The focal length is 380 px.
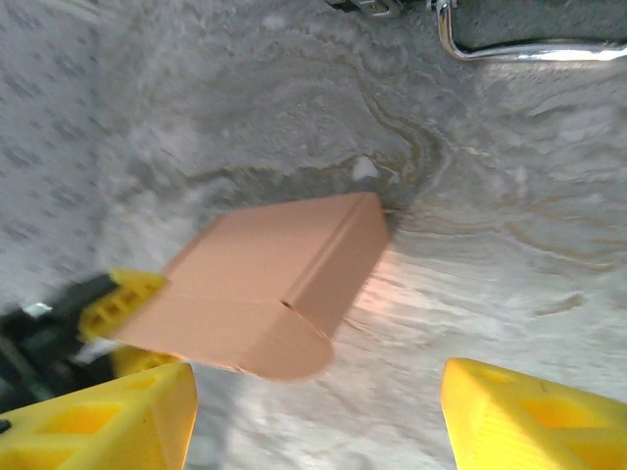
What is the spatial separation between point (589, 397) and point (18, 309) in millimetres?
277

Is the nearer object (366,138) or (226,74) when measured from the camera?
(366,138)

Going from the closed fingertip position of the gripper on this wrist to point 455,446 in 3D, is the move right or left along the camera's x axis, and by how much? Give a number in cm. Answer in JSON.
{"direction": "right", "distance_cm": 3.1}

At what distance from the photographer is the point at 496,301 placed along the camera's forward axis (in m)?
0.215

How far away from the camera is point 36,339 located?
0.214 meters

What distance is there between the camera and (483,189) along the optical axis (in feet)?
0.727

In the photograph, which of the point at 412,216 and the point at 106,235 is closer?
the point at 412,216

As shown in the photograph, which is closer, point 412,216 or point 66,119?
point 412,216

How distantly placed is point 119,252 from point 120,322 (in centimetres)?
36.5

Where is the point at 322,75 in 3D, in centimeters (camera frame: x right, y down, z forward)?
(0.6, -12.8, 30.6)

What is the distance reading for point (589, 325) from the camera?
7.32 inches

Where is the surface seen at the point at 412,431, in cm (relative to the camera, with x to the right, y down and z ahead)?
(6.3, 12.7, 24.6)

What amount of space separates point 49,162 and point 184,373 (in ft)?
2.242

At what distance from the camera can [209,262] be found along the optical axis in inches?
10.29

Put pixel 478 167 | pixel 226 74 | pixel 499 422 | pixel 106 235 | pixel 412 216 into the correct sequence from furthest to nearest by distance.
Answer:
1. pixel 106 235
2. pixel 226 74
3. pixel 412 216
4. pixel 478 167
5. pixel 499 422

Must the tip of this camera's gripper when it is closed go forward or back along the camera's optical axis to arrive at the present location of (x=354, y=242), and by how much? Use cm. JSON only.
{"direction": "forward", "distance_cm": 13.0}

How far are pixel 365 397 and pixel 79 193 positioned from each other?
60.2 centimetres

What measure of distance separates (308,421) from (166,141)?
1.199 ft

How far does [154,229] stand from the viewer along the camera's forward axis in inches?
19.31

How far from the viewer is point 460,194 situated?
230 millimetres

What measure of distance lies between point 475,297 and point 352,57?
0.194 m

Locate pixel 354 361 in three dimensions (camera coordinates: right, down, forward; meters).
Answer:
(0.029, 0.092, 0.279)

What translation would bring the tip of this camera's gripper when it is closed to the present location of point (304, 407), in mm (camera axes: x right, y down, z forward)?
(-10, 105, 216)

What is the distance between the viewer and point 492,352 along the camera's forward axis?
216 millimetres

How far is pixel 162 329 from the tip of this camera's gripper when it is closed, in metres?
0.147

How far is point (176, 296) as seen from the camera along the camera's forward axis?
0.240m

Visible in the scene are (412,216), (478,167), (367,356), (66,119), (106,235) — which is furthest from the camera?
(66,119)
